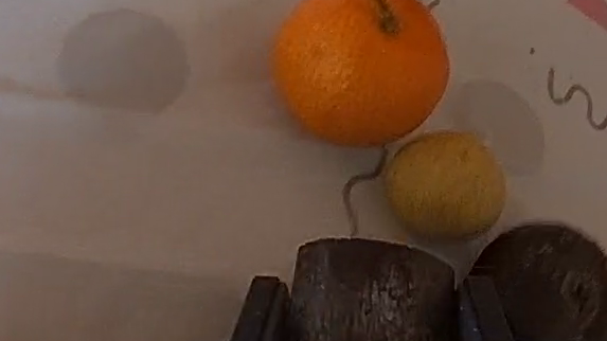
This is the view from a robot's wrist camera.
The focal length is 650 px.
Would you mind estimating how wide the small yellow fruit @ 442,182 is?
1 in
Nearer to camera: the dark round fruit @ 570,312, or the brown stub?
the brown stub
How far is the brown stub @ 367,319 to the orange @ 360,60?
2 in
